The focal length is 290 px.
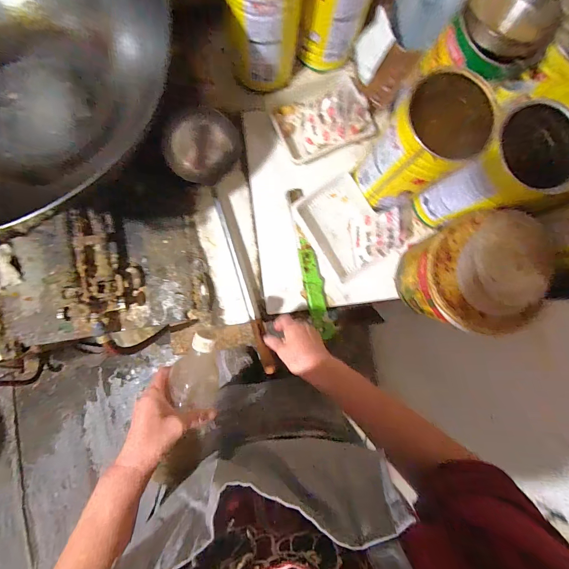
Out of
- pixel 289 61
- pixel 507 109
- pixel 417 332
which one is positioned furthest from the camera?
pixel 417 332

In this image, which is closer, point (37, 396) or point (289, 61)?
point (289, 61)

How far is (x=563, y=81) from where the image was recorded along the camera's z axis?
408mm

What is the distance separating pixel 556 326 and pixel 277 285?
45.8cm

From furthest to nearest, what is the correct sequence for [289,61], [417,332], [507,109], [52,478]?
[52,478], [417,332], [289,61], [507,109]

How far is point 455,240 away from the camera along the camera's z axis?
1.477ft

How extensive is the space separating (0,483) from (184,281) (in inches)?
47.96

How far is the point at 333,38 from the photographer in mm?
538

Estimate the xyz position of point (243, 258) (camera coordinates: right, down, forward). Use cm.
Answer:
(-8.1, -5.1, 57.5)

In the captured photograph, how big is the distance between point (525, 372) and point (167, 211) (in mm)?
746

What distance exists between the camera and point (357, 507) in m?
0.206

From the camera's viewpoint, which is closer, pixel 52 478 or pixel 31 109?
pixel 31 109

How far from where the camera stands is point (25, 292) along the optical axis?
0.545 m

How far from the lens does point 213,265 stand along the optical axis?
584mm

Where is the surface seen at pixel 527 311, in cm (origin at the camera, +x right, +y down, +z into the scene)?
(37.5, 4.2, 45.4)

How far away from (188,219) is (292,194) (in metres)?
0.208

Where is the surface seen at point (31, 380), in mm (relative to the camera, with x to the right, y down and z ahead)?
(-937, 357, 1090)

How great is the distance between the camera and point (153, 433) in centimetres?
34.9

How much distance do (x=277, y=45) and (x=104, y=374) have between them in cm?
119.4

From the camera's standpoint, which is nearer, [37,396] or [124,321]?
[124,321]

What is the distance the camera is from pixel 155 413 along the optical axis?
14.28 inches

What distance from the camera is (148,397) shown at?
0.372m

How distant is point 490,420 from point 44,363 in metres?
1.408
